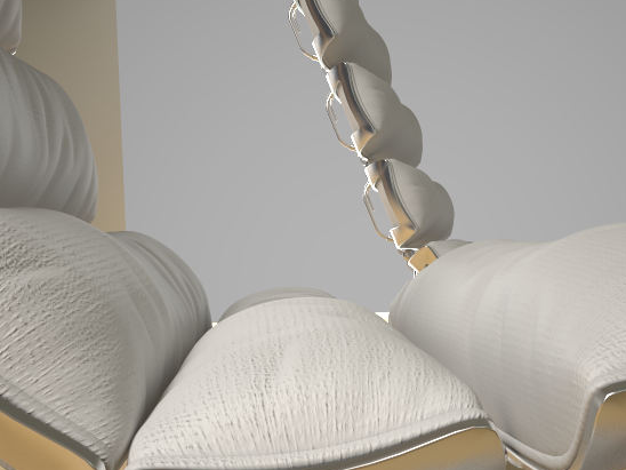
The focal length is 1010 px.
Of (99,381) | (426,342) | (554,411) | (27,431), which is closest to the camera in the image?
(27,431)

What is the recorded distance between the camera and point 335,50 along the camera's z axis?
5.24 feet

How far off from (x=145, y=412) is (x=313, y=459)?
0.09 m

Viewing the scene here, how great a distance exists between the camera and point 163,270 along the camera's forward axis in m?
0.62

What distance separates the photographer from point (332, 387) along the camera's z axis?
34 centimetres

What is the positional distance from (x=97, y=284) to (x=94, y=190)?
439 mm

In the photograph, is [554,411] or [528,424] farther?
[528,424]

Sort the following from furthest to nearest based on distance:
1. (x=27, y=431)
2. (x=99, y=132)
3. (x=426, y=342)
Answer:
(x=99, y=132) → (x=426, y=342) → (x=27, y=431)

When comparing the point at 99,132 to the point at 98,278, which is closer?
the point at 98,278

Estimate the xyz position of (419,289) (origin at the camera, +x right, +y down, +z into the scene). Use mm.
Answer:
(78, 40, 734)

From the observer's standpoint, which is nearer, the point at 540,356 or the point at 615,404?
the point at 615,404

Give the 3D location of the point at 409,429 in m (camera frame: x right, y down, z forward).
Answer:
(0.03, 0.06, 0.32)

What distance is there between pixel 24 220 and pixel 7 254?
0.05 meters

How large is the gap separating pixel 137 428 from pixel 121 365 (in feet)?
0.08

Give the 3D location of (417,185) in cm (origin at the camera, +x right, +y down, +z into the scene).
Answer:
(16, -7, 153)

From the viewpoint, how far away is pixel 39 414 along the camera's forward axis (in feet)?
1.04

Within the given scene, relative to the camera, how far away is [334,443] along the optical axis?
33 centimetres

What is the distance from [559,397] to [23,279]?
191mm

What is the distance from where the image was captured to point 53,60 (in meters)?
6.87

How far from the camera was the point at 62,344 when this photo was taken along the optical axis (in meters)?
0.33

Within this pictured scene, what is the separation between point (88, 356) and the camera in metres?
0.34

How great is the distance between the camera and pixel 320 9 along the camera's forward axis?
154 centimetres

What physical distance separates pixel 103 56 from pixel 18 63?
6527 millimetres
